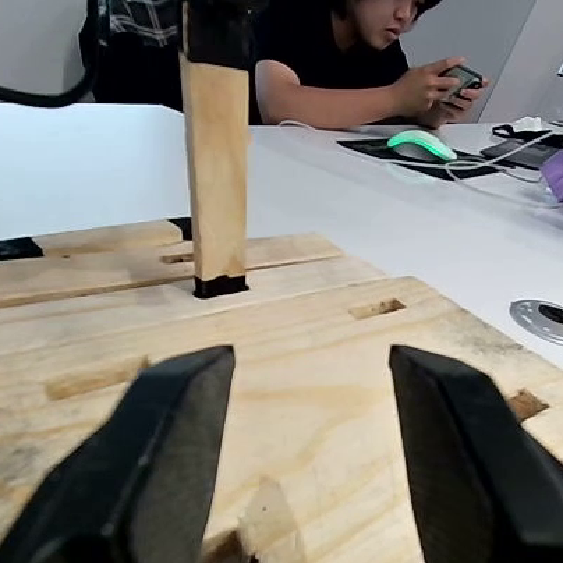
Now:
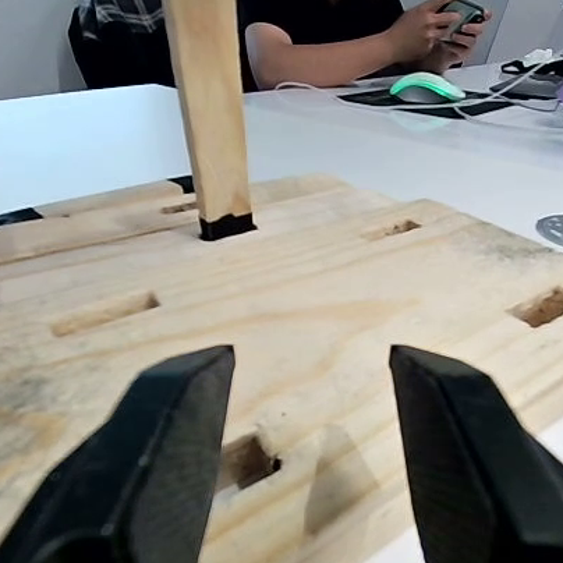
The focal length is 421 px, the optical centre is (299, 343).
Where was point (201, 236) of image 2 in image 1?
[195, 292]
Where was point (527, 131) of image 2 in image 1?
[510, 202]
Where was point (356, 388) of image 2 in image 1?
[333, 484]
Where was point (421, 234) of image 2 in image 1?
[405, 317]
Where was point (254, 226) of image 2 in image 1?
[247, 287]
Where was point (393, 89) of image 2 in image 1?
[391, 142]
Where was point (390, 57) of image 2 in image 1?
[391, 110]
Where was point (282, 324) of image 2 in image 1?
[269, 404]
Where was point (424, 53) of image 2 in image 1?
[423, 111]
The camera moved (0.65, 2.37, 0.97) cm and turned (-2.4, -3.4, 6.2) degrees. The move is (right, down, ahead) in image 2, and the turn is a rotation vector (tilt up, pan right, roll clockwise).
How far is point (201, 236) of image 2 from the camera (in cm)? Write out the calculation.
In image 1: (195, 292)
Lens distortion: small
With the camera's turn undone = (195, 292) rotated by (2.4, 3.4, -6.2) degrees = (215, 285)
Shift in y = 285 - 236 = 49 px
Pixels from centre = 285 - 343 = -58 px
Depth = (focal length * move down - pixels from centre * move ahead) / shift = (421 * 2.37 - (-58) * 0.97) / 49 = (997.77 - (-56.26)) / 49 = 1054.03 / 49 = 21.5 cm
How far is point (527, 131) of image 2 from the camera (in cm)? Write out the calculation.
In image 1: (510, 202)
Lens distortion: small
With the camera's turn undone = (510, 202) rotated by (2.4, 3.4, -6.2) degrees = (528, 153)
Shift in y = 153 - 131 = 22 px
Pixels from centre = 153 - 343 = -190 px
Depth = (focal length * move down - pixels from centre * move ahead) / shift = (421 * 2.37 - (-190) * 0.97) / 22 = (997.77 - (-184.3)) / 22 = 1182.07 / 22 = 53.7 cm
